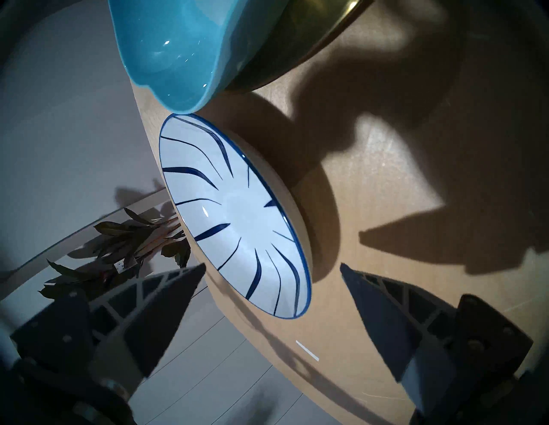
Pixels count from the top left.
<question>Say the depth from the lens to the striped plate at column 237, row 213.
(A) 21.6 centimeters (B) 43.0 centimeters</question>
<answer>(A)</answer>
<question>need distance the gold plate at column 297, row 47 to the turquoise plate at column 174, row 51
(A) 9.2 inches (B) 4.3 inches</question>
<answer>(B)</answer>
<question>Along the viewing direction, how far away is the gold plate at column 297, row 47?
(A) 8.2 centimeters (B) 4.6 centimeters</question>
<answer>(A)</answer>
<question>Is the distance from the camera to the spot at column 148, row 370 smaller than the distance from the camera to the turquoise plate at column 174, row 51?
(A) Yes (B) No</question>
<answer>(A)</answer>
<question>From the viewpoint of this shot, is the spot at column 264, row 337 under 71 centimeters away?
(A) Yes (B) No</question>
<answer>(A)</answer>
